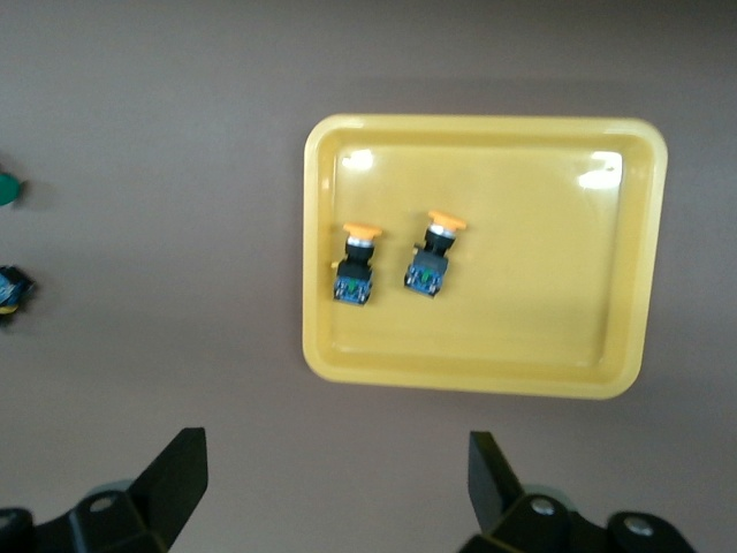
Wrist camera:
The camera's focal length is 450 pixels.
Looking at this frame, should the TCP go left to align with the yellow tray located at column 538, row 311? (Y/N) N
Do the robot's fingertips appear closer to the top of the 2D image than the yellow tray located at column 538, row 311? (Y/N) N.
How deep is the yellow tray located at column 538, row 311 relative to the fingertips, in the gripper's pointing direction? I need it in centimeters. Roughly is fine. Estimated 29 centimeters.
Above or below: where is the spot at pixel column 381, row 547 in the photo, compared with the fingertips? The spot at pixel column 381, row 547 appears below the fingertips in the photo.
